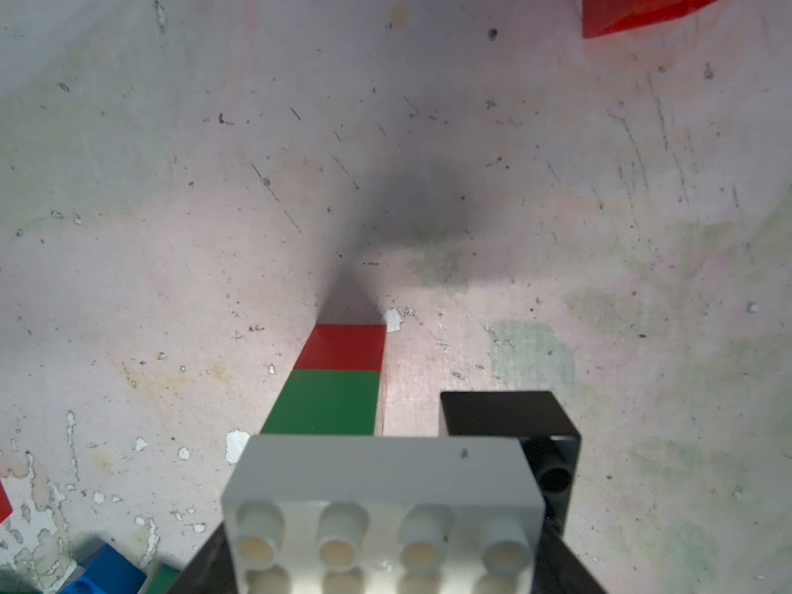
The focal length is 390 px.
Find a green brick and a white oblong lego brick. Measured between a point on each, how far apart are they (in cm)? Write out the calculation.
Green brick: at (326, 402), depth: about 12.4 cm
White oblong lego brick: at (505, 548), depth: about 6.9 cm
Offset across the image: about 3.9 cm
Depth offset = 12.4 - 6.9 = 5.5 cm
Distance = sqrt(offset across the image^2 + depth offset^2) = sqrt(3.9^2 + 5.5^2) = 6.7 cm
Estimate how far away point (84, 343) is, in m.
0.191
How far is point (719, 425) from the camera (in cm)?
17.8
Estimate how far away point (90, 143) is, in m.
0.161
